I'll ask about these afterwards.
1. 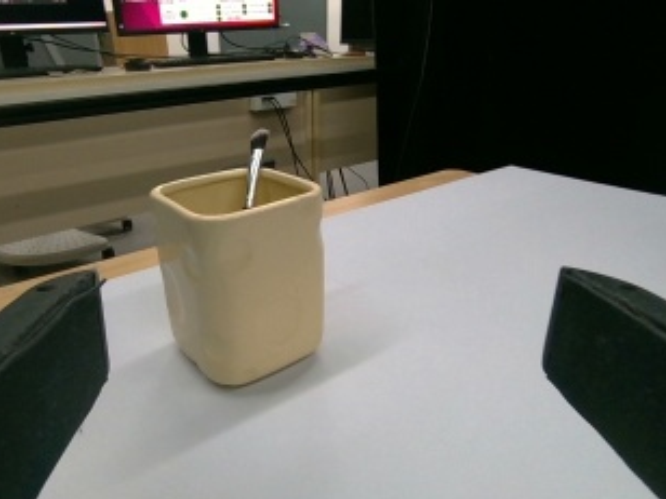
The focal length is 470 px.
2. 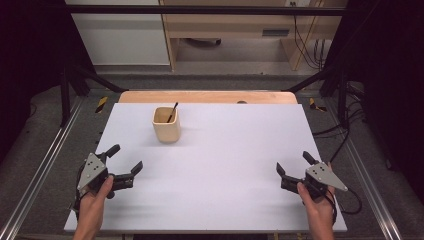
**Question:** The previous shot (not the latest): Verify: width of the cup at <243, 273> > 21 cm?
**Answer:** no

